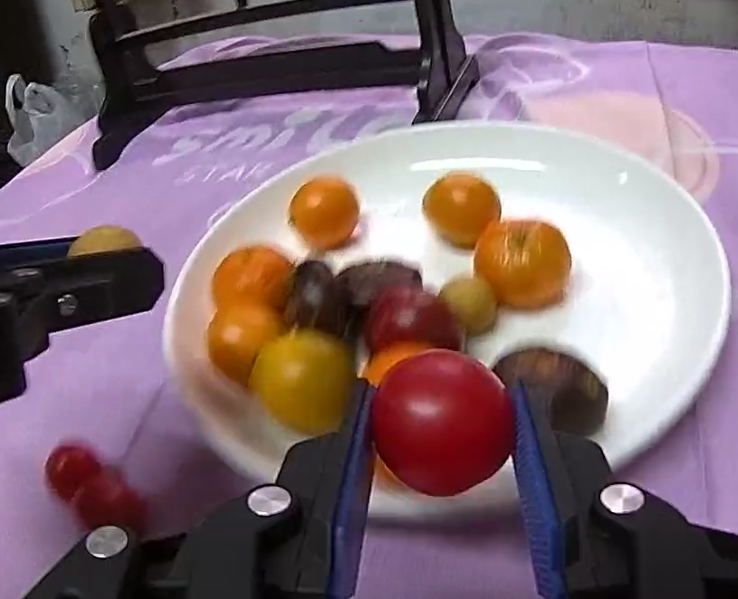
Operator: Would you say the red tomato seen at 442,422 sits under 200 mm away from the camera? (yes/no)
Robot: yes
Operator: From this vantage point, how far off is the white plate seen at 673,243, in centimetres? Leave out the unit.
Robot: 22.8
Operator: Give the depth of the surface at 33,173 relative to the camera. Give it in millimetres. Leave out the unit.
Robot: 498
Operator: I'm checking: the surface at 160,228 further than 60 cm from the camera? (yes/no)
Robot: no
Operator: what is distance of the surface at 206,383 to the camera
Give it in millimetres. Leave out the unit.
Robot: 224
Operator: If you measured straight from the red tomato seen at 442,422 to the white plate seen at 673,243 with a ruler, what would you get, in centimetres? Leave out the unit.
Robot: 18.3
